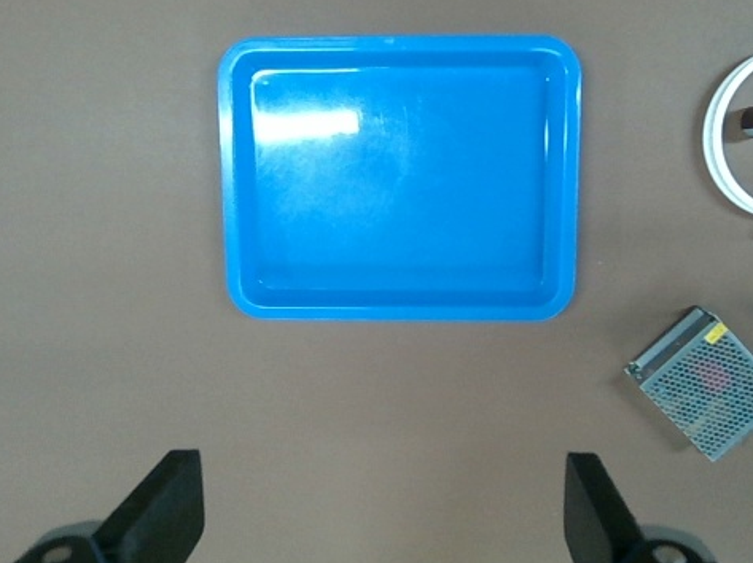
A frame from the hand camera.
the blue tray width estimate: 33 centimetres
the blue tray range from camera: 60 centimetres
